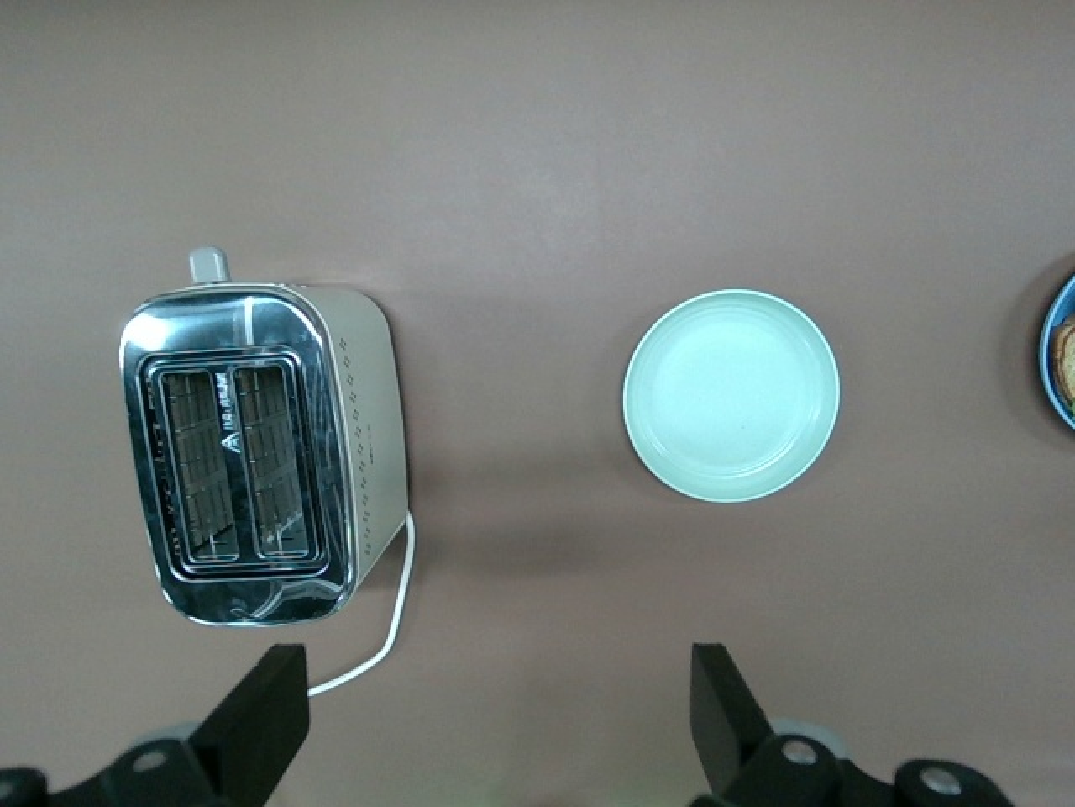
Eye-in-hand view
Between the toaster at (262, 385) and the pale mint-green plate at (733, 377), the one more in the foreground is the toaster.
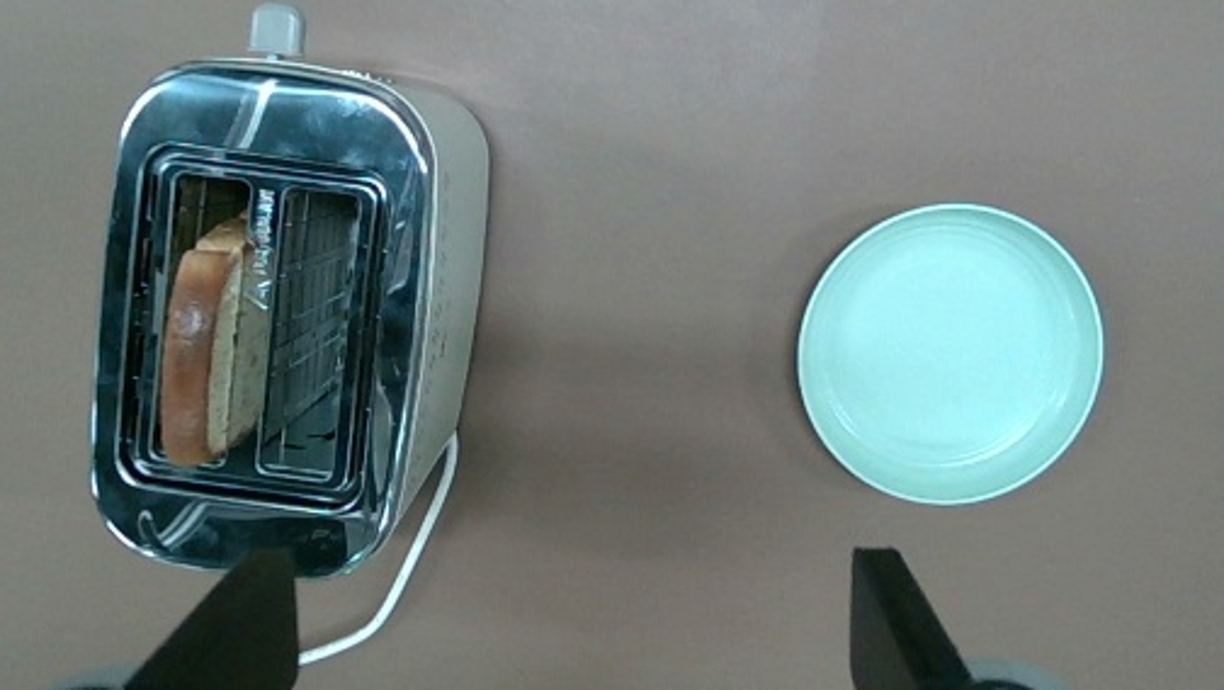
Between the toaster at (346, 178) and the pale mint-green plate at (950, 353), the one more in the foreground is the toaster.
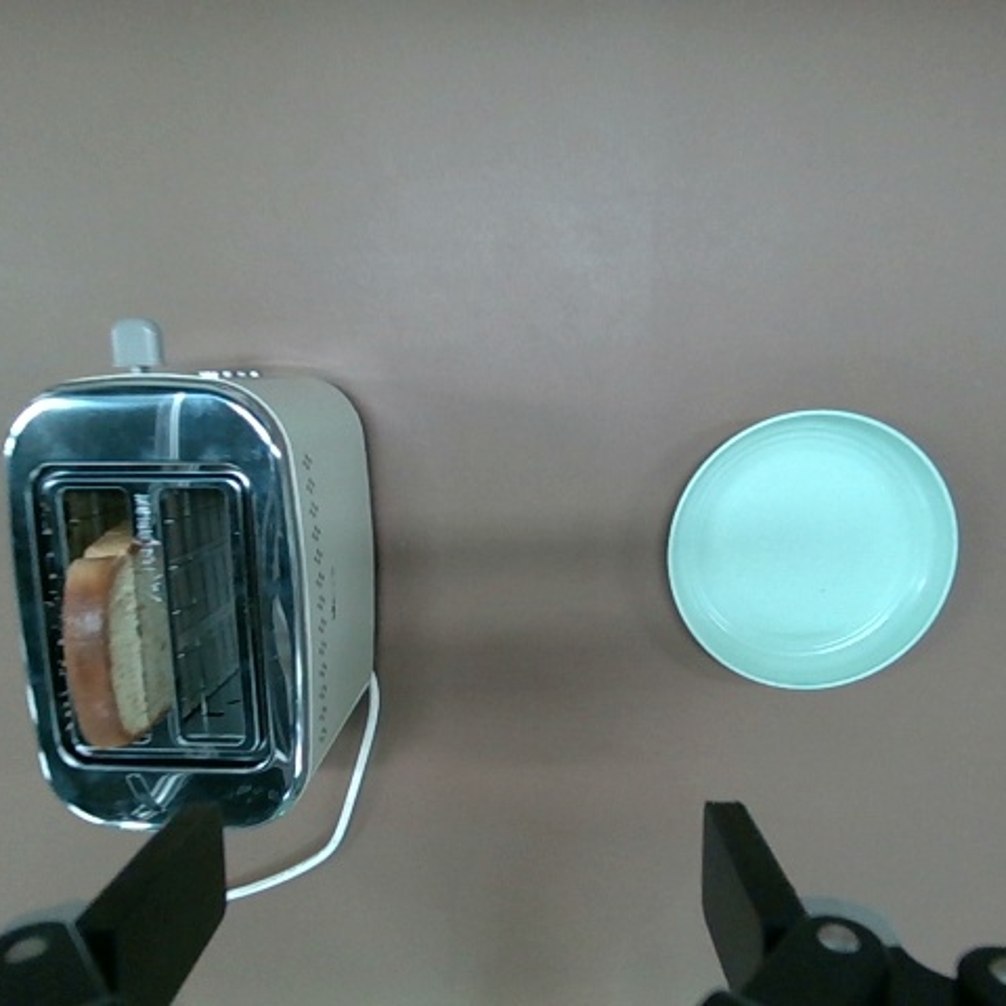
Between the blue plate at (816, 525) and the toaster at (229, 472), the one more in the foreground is the toaster.
